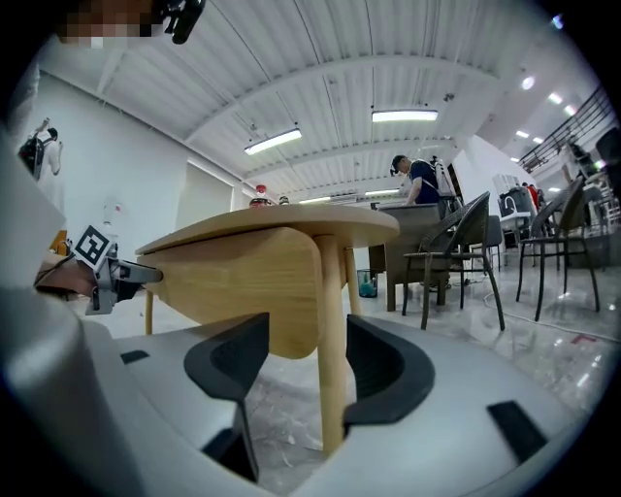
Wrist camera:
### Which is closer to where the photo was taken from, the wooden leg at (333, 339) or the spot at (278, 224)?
The spot at (278, 224).

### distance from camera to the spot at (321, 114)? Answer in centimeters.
212.6cm.

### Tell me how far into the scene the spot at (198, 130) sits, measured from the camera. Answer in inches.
72.8in.

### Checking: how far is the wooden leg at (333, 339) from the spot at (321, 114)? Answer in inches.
124.6in.

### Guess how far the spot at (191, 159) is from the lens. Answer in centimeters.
241.4cm.

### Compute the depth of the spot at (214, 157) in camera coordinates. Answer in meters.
2.805m.

